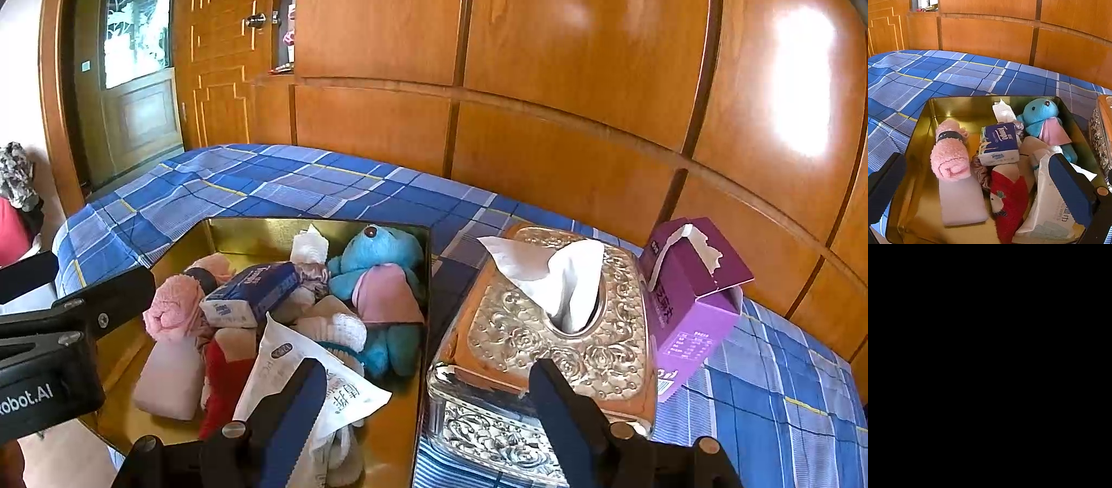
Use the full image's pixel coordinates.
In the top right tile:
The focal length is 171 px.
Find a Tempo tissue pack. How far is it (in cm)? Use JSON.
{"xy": [1001, 144], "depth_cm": 22.0}
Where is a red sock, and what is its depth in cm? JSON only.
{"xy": [1010, 204], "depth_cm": 17.8}
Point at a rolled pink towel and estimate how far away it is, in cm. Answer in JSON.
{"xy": [949, 154], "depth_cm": 20.7}
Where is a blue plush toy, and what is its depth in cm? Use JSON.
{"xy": [1042, 118], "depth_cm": 28.9}
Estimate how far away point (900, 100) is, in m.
0.41
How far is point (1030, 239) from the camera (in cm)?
15.1
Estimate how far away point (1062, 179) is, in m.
0.08
